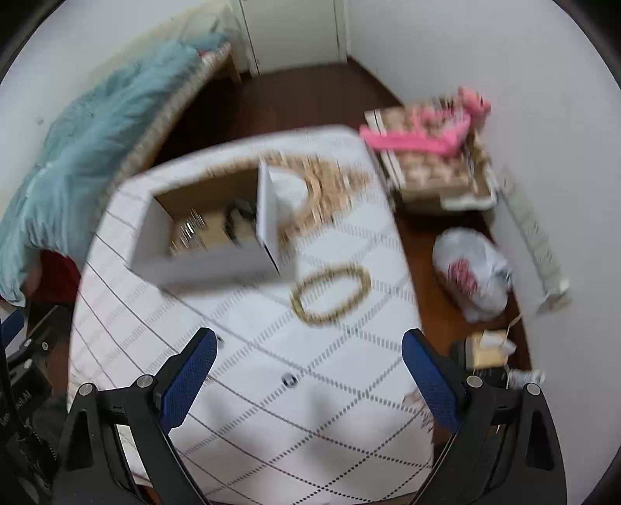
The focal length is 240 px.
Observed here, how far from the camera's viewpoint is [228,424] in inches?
8.03

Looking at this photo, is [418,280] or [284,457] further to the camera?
[418,280]

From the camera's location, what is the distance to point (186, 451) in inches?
7.38

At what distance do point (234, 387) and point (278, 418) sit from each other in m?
0.058

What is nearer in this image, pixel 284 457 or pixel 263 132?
pixel 284 457

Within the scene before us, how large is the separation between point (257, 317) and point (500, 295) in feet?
2.165

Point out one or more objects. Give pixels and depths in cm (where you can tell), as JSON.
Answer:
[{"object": "small dark ring", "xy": [289, 380]}, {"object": "silver chain", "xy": [190, 229]}, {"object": "tan beaded bracelet", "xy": [330, 293]}, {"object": "white diamond-patterned table", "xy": [272, 369], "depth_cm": 22.9}, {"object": "pink plush toy", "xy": [423, 132], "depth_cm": 68.8}, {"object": "white plastic bag", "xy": [472, 272], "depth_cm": 50.5}]

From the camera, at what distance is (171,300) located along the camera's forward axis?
27.7 centimetres

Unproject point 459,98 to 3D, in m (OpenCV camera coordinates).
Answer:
(0.472, -0.521, 0.504)

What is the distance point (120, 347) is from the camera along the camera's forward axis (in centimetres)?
25.2

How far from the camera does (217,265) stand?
0.803 ft

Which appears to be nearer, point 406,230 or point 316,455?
point 316,455

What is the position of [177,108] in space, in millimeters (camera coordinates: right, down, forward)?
(-527, -625, 703)

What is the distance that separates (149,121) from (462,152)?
1055mm

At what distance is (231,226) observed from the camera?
303 mm

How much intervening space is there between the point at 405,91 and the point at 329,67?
109.4 centimetres

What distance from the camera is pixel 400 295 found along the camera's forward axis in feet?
0.813

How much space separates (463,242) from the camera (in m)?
0.608
